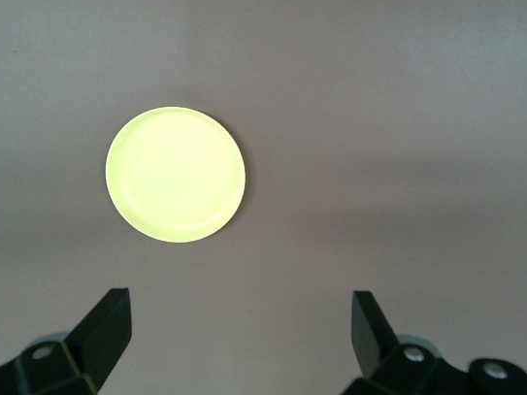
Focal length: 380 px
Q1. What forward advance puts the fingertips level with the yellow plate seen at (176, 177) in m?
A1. The yellow plate is 0.353 m ahead.

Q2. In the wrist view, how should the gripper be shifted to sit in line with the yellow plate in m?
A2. It needs 0.115 m left and 0.001 m up.

